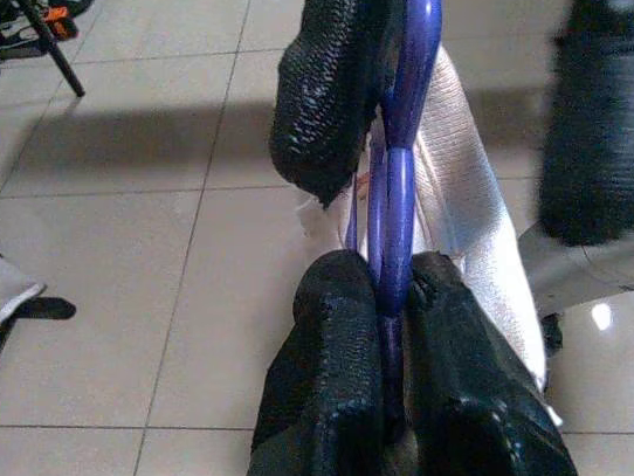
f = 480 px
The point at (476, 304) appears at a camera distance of 7.3 cm.
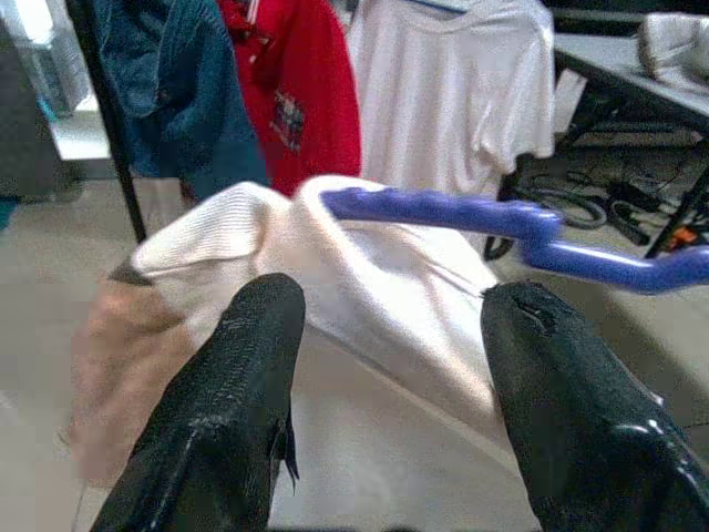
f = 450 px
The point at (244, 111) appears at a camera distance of 67.5 cm.
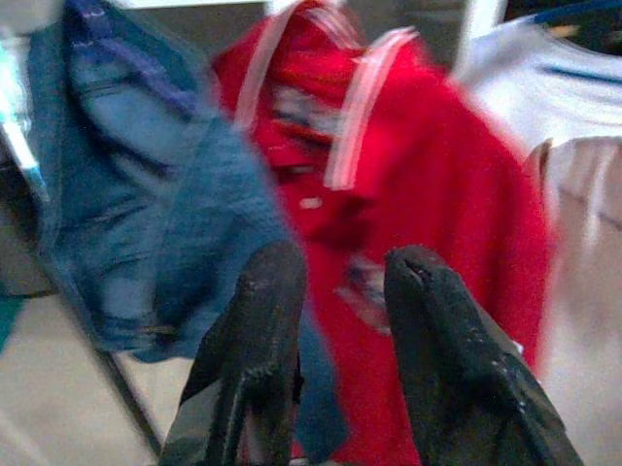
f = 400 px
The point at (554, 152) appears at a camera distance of 39.9 cm.
